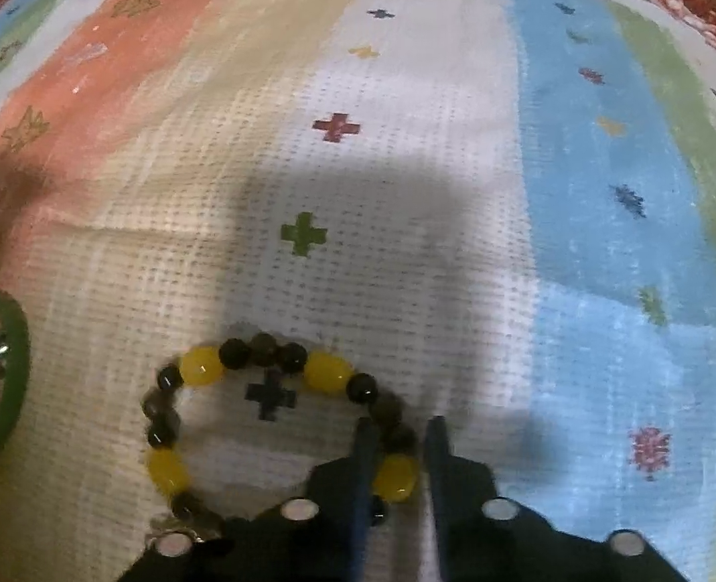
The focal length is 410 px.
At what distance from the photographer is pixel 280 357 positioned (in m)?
0.124

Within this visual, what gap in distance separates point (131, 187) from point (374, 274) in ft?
0.365

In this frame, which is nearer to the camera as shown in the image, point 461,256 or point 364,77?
point 461,256

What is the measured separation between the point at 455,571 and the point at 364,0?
293 millimetres

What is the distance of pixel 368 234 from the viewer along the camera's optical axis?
145mm

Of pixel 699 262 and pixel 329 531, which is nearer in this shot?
pixel 329 531

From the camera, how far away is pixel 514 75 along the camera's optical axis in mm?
198

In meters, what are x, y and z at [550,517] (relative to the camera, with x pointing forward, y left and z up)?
(0.107, -0.061, -0.072)

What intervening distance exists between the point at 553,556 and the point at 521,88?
217 mm

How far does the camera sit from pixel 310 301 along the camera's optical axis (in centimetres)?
13.4

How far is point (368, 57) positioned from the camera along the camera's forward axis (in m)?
0.192

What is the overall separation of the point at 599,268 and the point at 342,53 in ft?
0.541

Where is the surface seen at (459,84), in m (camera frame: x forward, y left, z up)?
(0.188, -0.048, 0.107)

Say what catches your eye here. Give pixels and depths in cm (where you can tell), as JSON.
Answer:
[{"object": "beaded bracelet", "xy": [201, 366]}, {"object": "yellow bead", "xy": [396, 476], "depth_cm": 10.9}]

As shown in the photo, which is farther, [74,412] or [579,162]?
[579,162]

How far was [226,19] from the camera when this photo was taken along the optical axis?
0.208 metres

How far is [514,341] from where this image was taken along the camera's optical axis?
13.0cm

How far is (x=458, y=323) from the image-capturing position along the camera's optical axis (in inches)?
5.18
